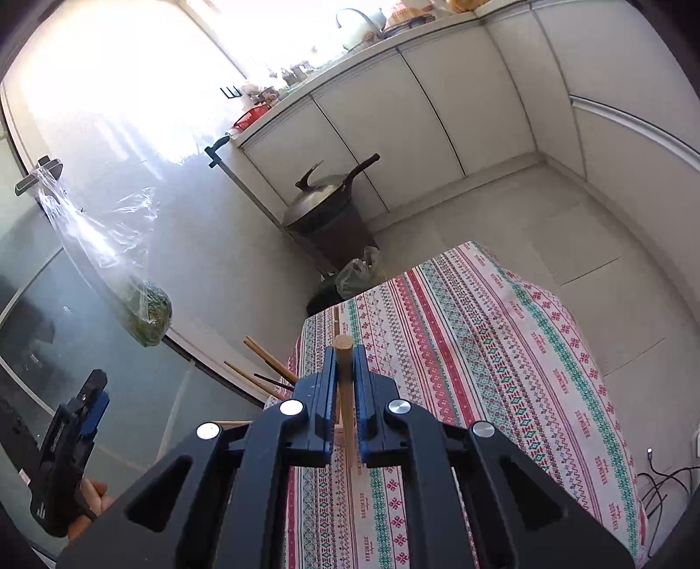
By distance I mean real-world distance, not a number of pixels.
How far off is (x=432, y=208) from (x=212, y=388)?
115.0 centimetres

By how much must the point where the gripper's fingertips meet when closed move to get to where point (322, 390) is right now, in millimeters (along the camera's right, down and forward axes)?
(-9, -2, -43)

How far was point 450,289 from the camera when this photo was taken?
47.5 cm

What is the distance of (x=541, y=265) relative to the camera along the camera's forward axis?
660 millimetres

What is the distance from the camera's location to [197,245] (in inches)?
27.72

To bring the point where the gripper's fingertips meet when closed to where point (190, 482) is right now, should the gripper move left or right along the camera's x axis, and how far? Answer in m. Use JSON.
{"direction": "left", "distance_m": 0.035}

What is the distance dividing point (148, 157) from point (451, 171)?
3.852 feet

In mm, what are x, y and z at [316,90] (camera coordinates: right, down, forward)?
(-115, -793, 861)

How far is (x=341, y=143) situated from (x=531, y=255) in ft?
2.786

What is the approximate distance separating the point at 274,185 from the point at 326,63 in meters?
0.882

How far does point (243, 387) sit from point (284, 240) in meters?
0.728

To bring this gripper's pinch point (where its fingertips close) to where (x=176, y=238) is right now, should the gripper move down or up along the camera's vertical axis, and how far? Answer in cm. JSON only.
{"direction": "up", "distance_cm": 18.0}

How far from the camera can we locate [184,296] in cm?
61.2

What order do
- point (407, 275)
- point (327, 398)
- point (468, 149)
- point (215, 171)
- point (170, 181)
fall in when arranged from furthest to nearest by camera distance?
point (468, 149) > point (215, 171) > point (170, 181) > point (407, 275) > point (327, 398)

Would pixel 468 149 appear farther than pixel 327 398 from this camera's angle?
Yes

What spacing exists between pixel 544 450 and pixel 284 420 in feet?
1.085

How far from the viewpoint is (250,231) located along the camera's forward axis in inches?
37.60

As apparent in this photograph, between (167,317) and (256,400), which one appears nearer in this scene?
(167,317)

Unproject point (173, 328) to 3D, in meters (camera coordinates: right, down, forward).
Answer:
(-0.342, 0.079, 0.456)

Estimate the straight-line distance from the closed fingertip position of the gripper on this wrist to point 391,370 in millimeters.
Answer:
328

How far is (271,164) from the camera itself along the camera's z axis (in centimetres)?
109.2

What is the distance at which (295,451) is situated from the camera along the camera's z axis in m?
0.062

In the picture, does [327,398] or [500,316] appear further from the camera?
[500,316]

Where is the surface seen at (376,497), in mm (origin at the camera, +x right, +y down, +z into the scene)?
(42, 290, 293)

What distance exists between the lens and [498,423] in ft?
0.908

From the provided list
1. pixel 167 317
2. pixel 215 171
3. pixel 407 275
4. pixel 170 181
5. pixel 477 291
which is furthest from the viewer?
pixel 215 171

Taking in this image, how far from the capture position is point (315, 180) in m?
1.109
